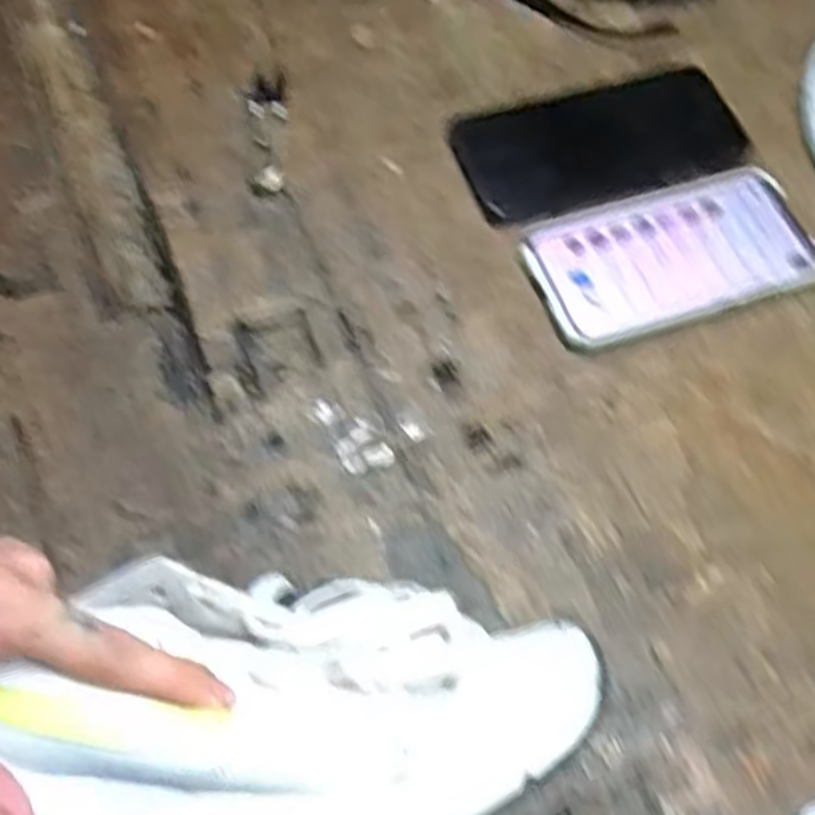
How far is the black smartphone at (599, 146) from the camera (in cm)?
54.5
